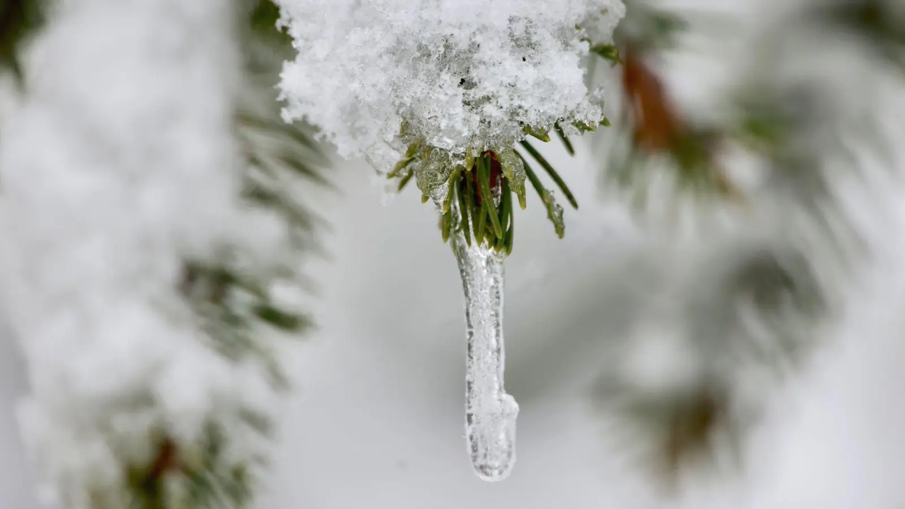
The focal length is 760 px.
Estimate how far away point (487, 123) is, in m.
0.088
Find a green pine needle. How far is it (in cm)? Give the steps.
Position in the image: (551, 173)
Edge pixels: (524, 141), (577, 207)
Span in the image = √((577 − 524)² + (207 − 141)²) = 85 px
Actual span ≈ 1.1 cm
Depth = focal length × actual span ÷ span in the image = 760 × 1.1 ÷ 85 = 9.8 cm
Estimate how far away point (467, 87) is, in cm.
8.9
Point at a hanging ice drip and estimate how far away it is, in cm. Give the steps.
Position in the image: (483, 328)
Edge pixels: (478, 159), (491, 480)
Span in the image = √((491 − 478)² + (480 − 159)²) = 321 px
Actual span ≈ 4.8 cm
Depth = focal length × actual span ÷ span in the image = 760 × 4.8 ÷ 321 = 11.4 cm
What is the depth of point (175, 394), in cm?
14.5
